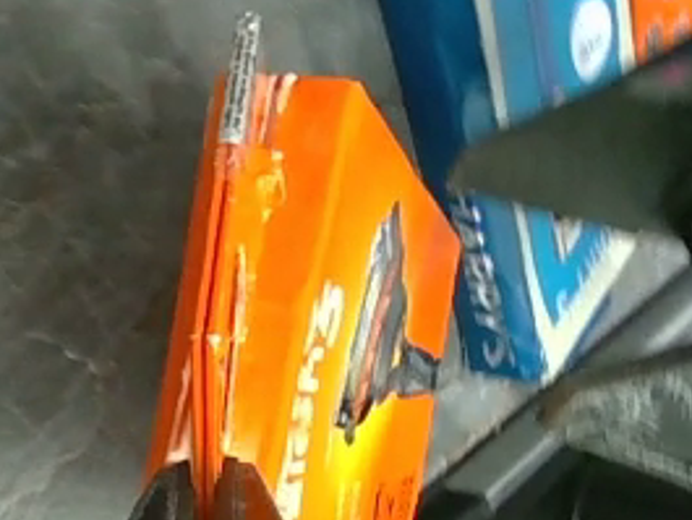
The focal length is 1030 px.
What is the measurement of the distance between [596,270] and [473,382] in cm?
6.4

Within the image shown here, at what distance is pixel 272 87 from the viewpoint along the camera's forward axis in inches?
6.47

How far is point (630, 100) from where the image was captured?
0.897ft

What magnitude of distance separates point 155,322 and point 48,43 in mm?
73

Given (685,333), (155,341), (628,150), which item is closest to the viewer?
(155,341)

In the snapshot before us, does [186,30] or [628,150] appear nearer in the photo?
[186,30]

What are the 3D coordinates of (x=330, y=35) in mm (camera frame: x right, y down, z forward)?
(-5, -65, 307)

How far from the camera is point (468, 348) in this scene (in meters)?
0.384

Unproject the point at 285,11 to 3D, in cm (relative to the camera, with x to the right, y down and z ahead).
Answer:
(-1.7, -6.8, 28.8)

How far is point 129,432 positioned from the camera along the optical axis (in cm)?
24.8

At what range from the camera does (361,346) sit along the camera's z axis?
0.678 feet

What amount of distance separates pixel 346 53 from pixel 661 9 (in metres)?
0.204

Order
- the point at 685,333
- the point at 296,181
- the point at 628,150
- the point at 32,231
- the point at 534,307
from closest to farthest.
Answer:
the point at 296,181, the point at 32,231, the point at 628,150, the point at 534,307, the point at 685,333

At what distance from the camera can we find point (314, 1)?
300 millimetres

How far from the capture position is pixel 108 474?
243mm

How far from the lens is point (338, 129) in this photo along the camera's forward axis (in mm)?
168

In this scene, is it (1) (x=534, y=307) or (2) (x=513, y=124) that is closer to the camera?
(2) (x=513, y=124)

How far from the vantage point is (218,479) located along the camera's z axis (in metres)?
0.132

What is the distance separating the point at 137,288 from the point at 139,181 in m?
0.026

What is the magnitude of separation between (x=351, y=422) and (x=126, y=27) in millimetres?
106

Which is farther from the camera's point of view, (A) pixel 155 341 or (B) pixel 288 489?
(A) pixel 155 341

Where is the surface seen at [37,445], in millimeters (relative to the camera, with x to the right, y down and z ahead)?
(-70, 42, 224)

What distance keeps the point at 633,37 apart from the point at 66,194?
28.5 cm
